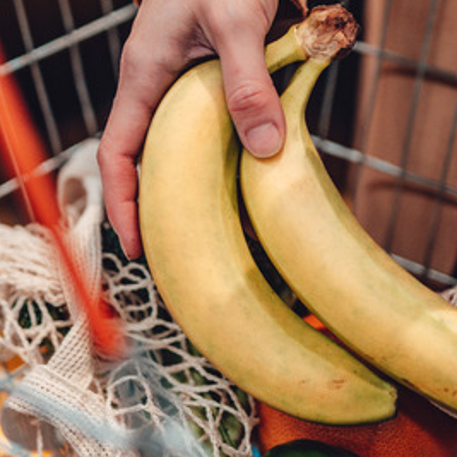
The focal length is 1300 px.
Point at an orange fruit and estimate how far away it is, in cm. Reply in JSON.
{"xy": [382, 440], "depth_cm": 52.6}
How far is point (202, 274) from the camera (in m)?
0.51
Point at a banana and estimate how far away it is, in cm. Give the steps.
Position in the image: (225, 255)
Edges: (180, 77), (296, 416)
Size in pixels = sqrt((296 - 180)^2 + (416 - 77)^2) = 358 px
Physical size ≈ 14.1 cm
Distance = focal length * physical size / size in pixels = 1300 * 14.1 / 358 = 51.2 cm
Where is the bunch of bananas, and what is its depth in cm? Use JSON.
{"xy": [310, 269], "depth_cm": 51.4}
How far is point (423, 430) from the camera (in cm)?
53.6
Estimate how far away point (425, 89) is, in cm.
73.4
